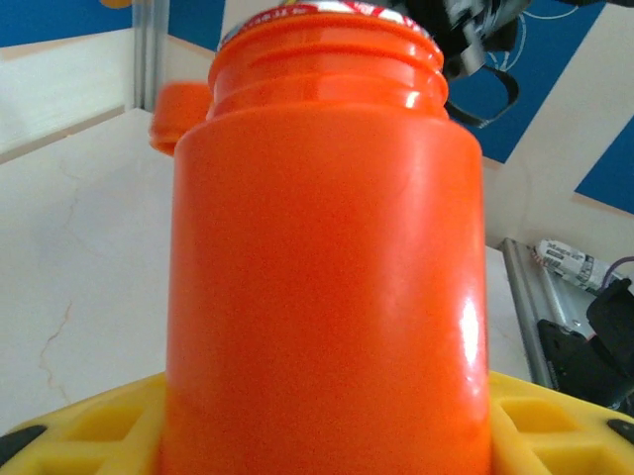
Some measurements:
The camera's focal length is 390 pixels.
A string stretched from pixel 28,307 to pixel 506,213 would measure 70.2 cm.
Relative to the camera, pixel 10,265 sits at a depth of 37.6 cm.
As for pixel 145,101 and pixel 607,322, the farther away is pixel 145,101.
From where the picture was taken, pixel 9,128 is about 49.8 cm away.
